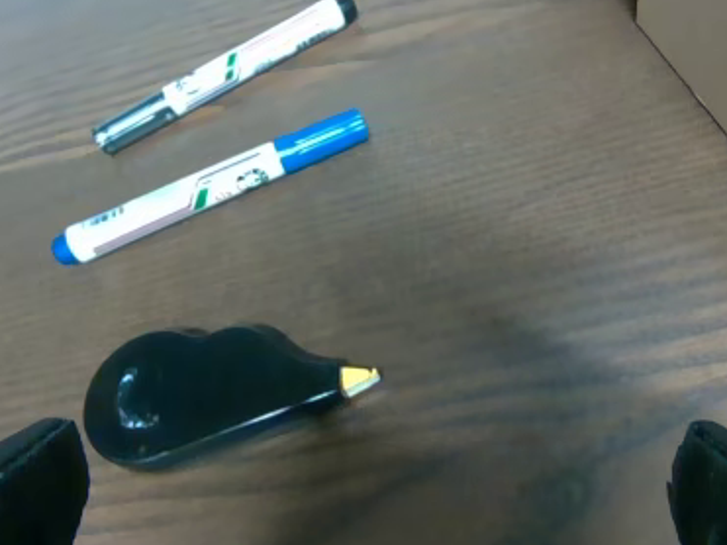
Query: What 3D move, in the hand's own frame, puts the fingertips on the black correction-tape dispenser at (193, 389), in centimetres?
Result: The fingertips will meet the black correction-tape dispenser at (193, 389) after a gripper-frame move of 6 centimetres to the left, 6 centimetres down and 9 centimetres forward.
